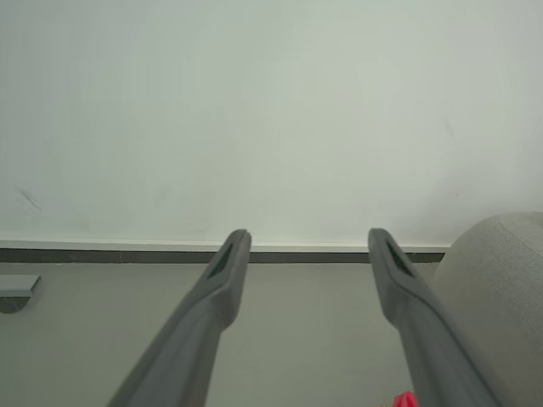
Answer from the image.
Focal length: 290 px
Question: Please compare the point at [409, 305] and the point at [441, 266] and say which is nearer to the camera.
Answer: The point at [409, 305].

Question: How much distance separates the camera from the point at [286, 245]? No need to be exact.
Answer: ~0.79 metres.

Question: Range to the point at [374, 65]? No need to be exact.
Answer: ~0.58 metres.

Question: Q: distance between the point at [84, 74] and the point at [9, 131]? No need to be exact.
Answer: ~0.19 metres.

